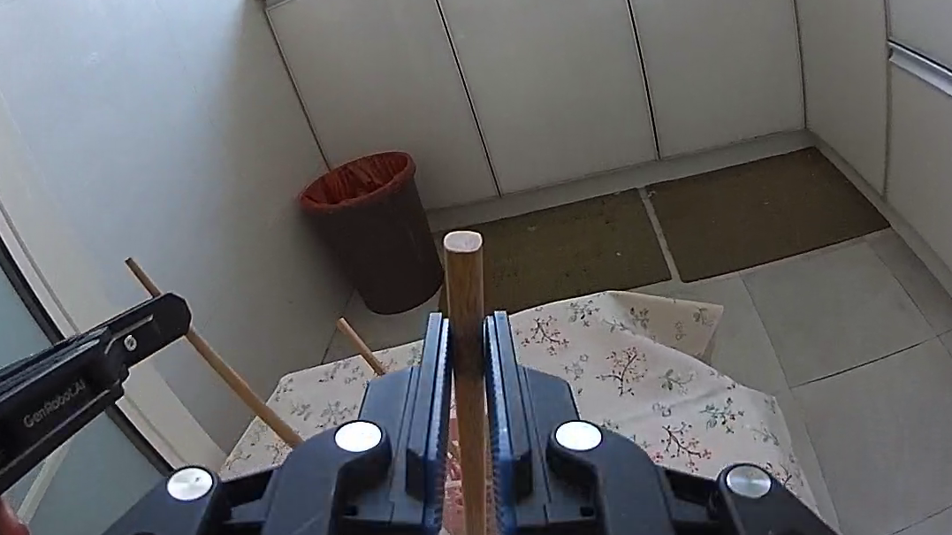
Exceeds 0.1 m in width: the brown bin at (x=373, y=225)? yes
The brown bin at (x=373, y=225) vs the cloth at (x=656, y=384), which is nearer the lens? the cloth
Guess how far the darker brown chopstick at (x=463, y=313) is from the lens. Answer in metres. 0.123 m
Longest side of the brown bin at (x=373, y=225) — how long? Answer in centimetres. 36.9 cm
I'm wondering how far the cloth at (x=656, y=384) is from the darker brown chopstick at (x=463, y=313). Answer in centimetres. 46.0 cm
